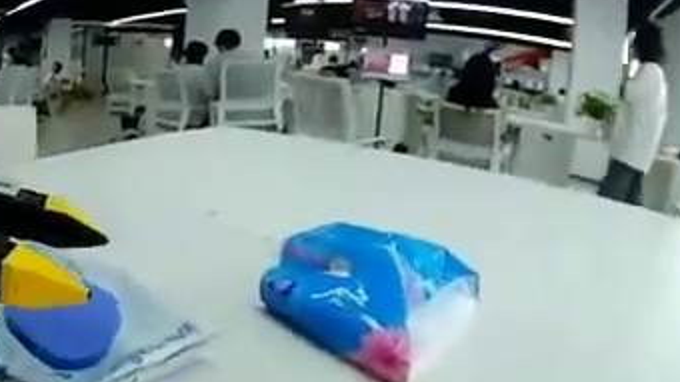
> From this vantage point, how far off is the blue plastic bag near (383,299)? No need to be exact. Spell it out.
twenty-six centimetres
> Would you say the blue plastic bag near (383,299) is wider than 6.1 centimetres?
yes
